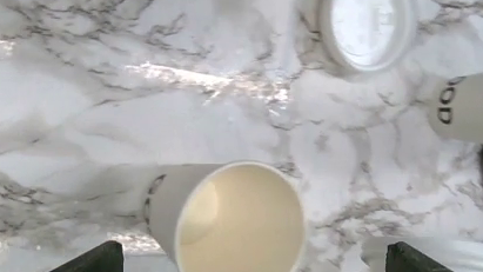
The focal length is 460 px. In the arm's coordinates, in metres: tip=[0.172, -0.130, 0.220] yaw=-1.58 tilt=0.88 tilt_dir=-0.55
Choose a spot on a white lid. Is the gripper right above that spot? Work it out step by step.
White lid: pixel (369, 15)
Where the gripper would land: (107, 181)
Offset right in the image ~ 0.224 m
Offset up in the image ~ 0.134 m
Image right, in the arm's axes = (cos(yaw), sin(yaw)) = (cos(-1.58), sin(-1.58)) = (-0.009, -1.000)
Image up, in the arm's axes = (-sin(yaw), cos(yaw)) = (1.000, -0.009)
Move = offset right * image right + offset up * image up = 0.224 * (-0.009, -1.000) + 0.134 * (1.000, -0.009) = (0.132, -0.225) m
Goal = tip + move = (0.172, -0.130) + (0.132, -0.225) = (0.304, -0.355) m
Length of the move = sqrt(0.132**2 + (-0.225)**2) = 0.261 m
Lined up (within 0.02 m)? 0.261 >= 0.02, so no
